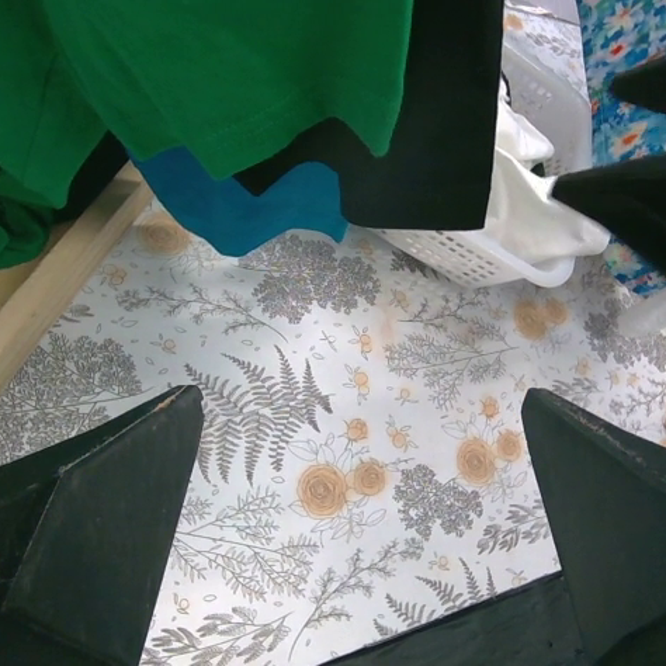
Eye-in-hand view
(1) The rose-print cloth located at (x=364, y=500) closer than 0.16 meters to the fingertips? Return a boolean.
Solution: False
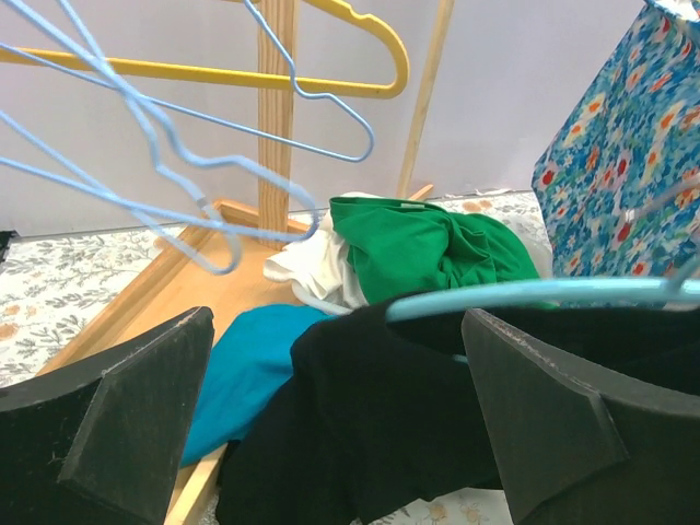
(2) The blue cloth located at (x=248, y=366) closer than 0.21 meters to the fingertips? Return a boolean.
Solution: False
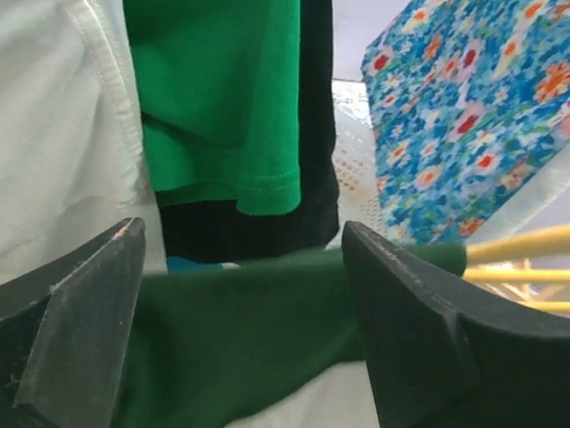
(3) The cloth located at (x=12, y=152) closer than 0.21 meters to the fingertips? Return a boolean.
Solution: True
